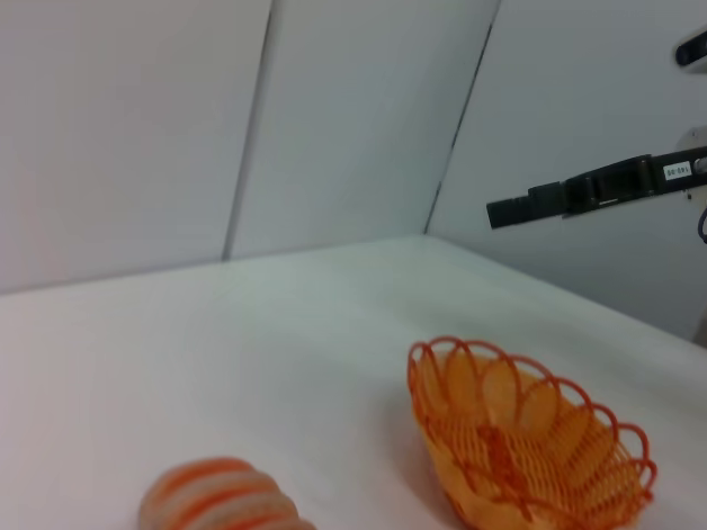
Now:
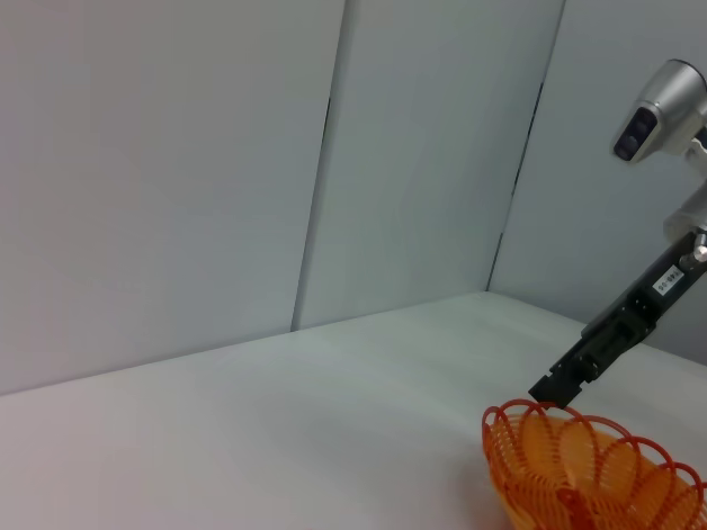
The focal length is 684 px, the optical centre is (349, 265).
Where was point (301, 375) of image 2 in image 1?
[229, 305]
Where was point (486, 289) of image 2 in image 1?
[425, 232]
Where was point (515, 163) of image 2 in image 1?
[462, 105]
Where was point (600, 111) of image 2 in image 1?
[551, 58]
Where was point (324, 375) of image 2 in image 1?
[254, 306]
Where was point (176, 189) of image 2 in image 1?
[99, 97]
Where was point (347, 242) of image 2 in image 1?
[286, 172]
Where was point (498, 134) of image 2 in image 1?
[448, 73]
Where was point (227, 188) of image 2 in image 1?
[158, 101]
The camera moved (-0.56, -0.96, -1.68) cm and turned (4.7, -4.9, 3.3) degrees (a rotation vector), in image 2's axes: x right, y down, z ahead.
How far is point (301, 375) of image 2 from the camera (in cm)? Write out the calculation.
In image 1: (229, 305)
Lens distortion: small
Corrected for the turn = (229, 305) rotated by (-4.7, 4.9, -3.3) degrees = (292, 366)
Parallax in x = 292 - 301 = -9 px, too small to triangulate
Estimated depth ≈ 54.7 cm
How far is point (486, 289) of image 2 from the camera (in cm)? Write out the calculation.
In image 1: (425, 232)
Lens distortion: small
Corrected for the turn = (425, 232) rotated by (-4.7, 4.9, -3.3) degrees = (484, 282)
Parallax in y = 282 - 289 = -7 px, too small to triangulate
Estimated depth ≈ 95.3 cm
